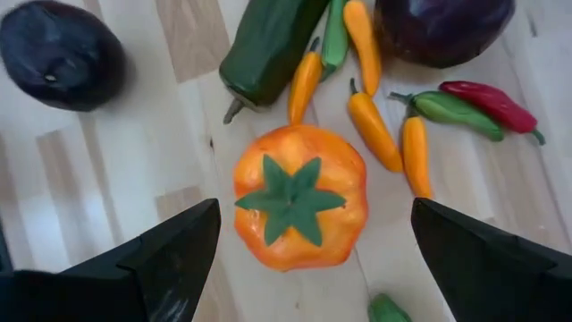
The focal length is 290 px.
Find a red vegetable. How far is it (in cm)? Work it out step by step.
Pixel: (487, 97)
Opposite edges: (491, 116), (504, 93)
Size in pixels = √((504 - 491)² + (116 - 93)²) = 26 px
Physical size ≈ 1.5 cm
Distance = focal length × physical size / size in pixels = 290 × 1.5 / 26 = 16.7 cm
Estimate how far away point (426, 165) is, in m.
0.18
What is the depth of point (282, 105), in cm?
19.7
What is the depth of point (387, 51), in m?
0.18
